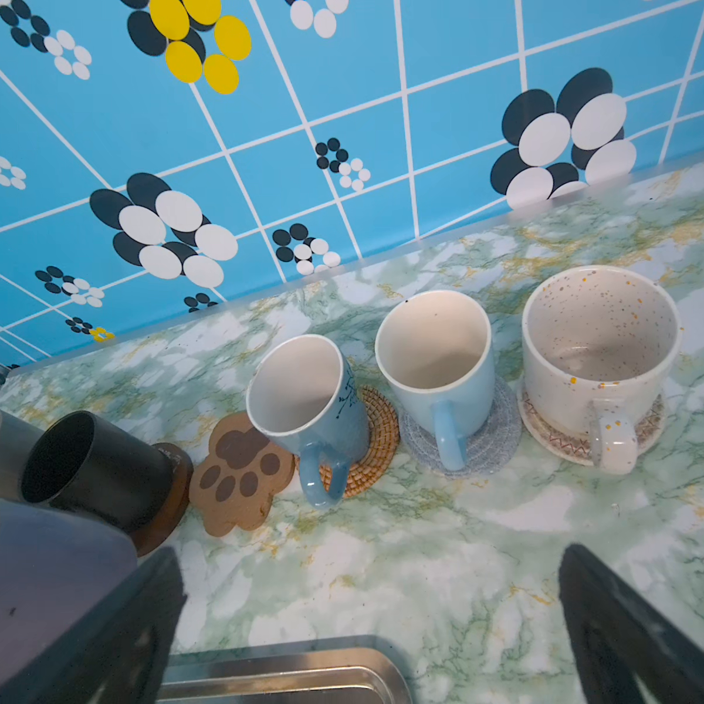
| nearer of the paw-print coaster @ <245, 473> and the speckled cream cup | the speckled cream cup |
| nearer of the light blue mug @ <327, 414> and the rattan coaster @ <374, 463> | the light blue mug |
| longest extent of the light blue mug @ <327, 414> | 4.4 in |
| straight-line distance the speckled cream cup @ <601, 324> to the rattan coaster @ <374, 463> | 8.4 in |
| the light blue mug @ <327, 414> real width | 2.6 in |
